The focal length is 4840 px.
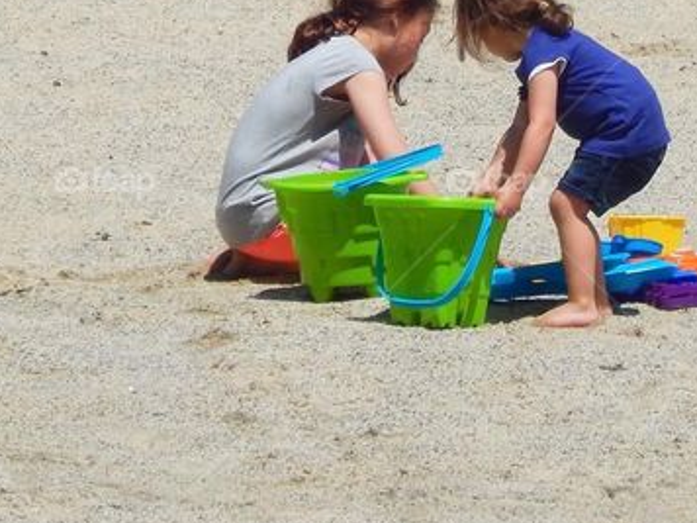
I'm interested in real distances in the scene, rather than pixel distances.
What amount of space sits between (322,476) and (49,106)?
24.9ft

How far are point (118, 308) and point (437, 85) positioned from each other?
5.78 metres

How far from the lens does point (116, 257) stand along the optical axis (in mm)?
14708

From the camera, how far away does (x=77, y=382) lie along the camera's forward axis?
1145 cm

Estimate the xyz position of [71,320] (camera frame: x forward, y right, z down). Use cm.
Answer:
(1254, -72, 15)

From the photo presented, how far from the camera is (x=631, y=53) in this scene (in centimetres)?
1913

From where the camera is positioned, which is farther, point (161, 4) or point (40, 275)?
point (161, 4)

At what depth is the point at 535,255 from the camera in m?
14.5

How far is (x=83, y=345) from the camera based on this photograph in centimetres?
1204

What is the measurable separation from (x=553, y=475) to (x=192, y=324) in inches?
93.5

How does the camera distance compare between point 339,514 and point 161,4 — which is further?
point 161,4

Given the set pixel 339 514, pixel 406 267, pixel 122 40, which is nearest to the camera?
pixel 339 514

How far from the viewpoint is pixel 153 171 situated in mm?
16658

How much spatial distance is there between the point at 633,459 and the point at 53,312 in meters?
2.64

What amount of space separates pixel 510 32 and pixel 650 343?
3.57ft

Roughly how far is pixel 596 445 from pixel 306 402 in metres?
0.83

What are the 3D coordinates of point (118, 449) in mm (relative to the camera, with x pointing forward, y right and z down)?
(10567, -501, 409)

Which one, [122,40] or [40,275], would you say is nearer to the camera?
[40,275]

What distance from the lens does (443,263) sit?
1219cm

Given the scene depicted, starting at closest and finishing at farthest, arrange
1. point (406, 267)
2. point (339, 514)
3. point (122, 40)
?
point (339, 514) < point (406, 267) < point (122, 40)

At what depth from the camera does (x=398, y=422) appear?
35.7 ft

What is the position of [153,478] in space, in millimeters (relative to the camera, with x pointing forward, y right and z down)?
(10206, -410, 457)

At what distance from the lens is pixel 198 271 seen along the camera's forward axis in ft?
46.5
